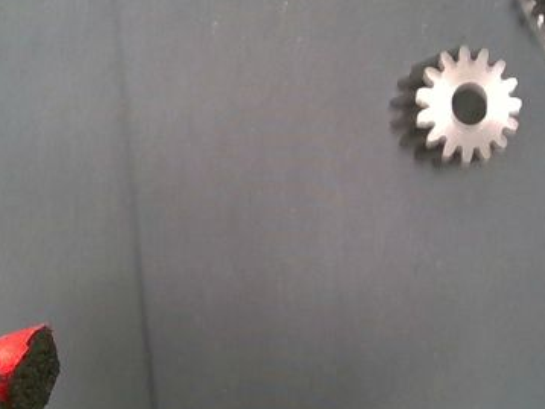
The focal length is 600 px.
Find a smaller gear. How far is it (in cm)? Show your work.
Position in the image: (468, 116)
Edge pixels: (459, 156), (475, 57)
Apparent size = √((475 − 459)² + (156 − 57)²) = 100 px
Physical size ≈ 3.7 cm
Depth = focal length × physical size / apparent size = 600 × 3.7 / 100 = 22.2 cm
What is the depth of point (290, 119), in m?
0.232
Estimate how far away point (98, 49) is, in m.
0.213
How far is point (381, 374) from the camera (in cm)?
25.0
